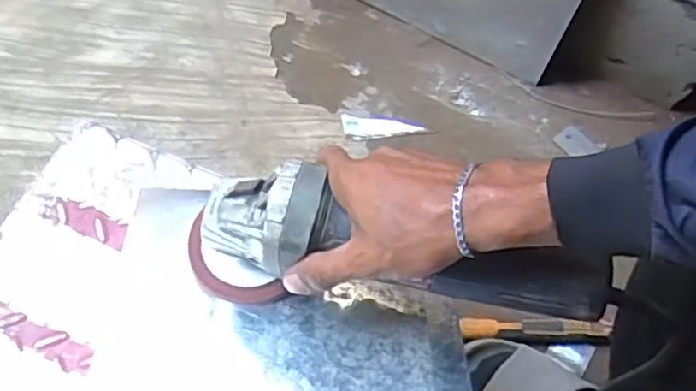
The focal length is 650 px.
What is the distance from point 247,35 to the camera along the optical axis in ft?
3.42

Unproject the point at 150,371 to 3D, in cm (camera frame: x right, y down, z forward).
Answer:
(-14.4, 12.8, 47.6)

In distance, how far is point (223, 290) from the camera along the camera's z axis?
1.577 feet

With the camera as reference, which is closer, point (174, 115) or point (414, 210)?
point (414, 210)

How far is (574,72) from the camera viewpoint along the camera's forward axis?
3.356ft

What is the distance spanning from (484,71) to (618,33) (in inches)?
7.95

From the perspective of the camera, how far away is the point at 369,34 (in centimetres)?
106.0

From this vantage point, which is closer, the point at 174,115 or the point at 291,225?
the point at 291,225

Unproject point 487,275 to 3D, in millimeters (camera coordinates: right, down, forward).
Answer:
(87, 49, 406)

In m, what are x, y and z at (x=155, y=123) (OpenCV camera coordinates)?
(-0.283, -0.106, 0.961)

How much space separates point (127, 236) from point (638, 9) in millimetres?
753

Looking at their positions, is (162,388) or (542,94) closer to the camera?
(162,388)

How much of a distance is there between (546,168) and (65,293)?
0.38 m

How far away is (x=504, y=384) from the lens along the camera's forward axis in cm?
72.2

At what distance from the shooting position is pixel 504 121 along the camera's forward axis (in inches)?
39.28

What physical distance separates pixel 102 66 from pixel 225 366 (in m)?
0.70

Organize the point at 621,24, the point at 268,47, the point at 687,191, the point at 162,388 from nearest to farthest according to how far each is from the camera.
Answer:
the point at 687,191 → the point at 162,388 → the point at 621,24 → the point at 268,47

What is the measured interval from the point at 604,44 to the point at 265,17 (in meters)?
0.53

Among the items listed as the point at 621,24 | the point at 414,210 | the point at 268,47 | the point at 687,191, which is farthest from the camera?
the point at 268,47

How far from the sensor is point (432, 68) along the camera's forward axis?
1031mm

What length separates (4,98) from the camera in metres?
0.96

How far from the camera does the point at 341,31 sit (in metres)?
1.05

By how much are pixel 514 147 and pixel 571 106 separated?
128 mm
